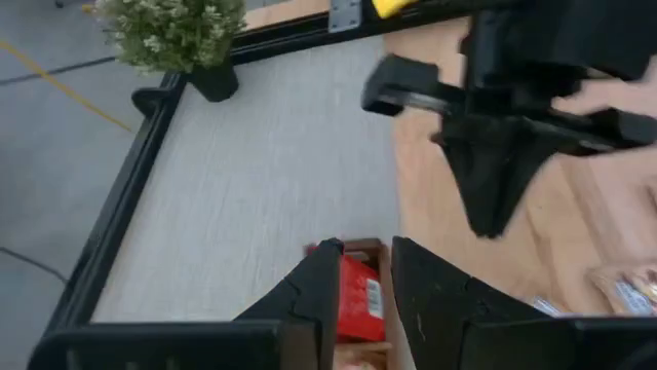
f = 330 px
- How far away does the spot at (197, 100) sit from the point where this was shot? Use millimeters. Just the number.
= 563
- How far away does the spot at (290, 158) sit from the point where this was shot? Use millimeters. Just the number.
= 437
- How far away does the spot at (610, 245) sit from the point where this was shot? Use millimeters. Just the number.
= 287
- How far away does the spot at (425, 170) sit from the point where this was shot? Use millimeters. Just the number.
= 376
- How far away does the spot at (126, 228) sit from the point where this was shot? Use millimeters. Just the number.
= 440
- How far away does the spot at (504, 308) sit from the point where this was shot? Use millimeters. Just the number.
= 60
